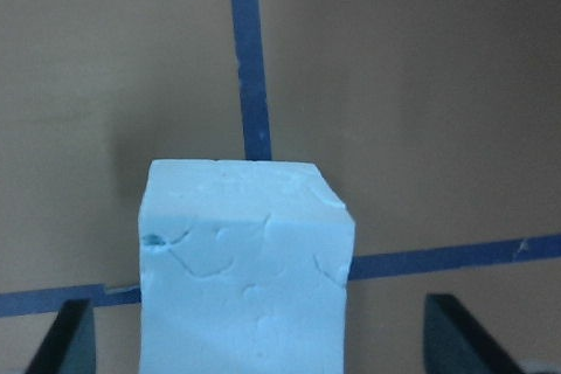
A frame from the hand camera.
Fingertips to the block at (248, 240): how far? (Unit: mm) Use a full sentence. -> The block at (248, 240) is located 28 millimetres from the end effector's fingertips.
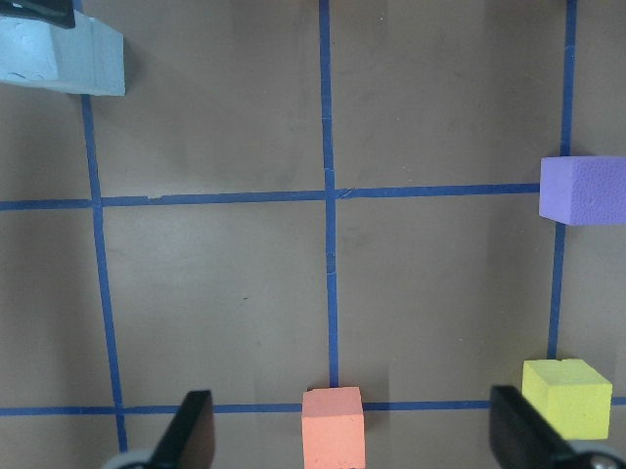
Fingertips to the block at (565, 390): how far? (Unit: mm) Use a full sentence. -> The block at (565, 390) is located 370 millimetres from the end effector's fingertips.
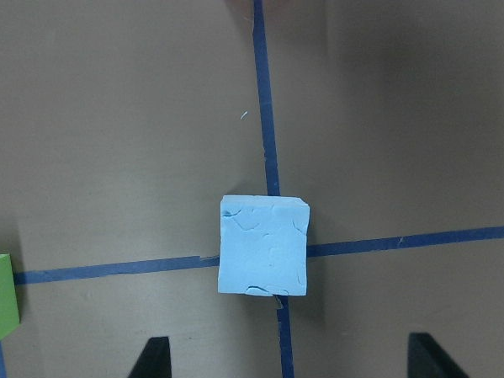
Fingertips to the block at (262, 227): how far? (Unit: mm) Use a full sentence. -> The block at (262, 227) is located 103 millimetres from the end effector's fingertips.
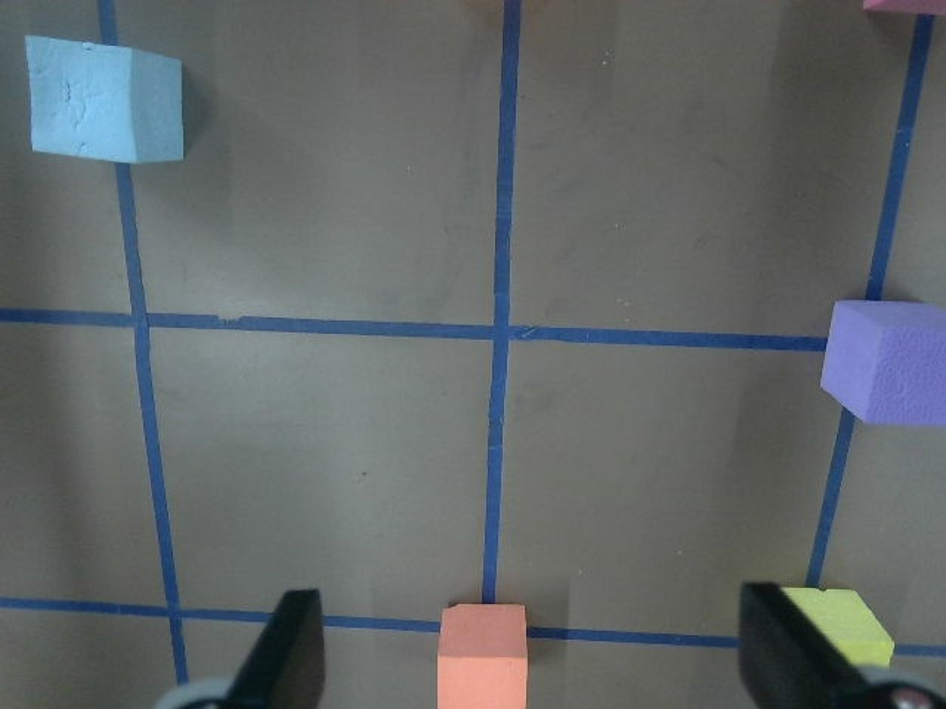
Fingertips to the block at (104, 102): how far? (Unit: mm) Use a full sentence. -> The block at (104, 102) is located 355 millimetres from the end effector's fingertips.
